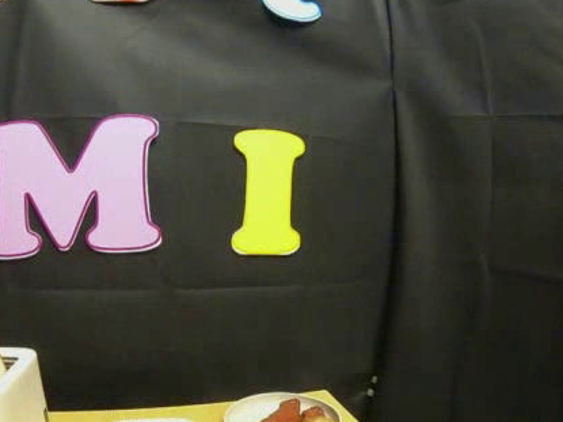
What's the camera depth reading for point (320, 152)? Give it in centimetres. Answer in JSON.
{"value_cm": 104.8}
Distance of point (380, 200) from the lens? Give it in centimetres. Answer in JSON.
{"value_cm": 112.0}
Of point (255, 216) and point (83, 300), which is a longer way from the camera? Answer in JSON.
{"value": "point (255, 216)"}
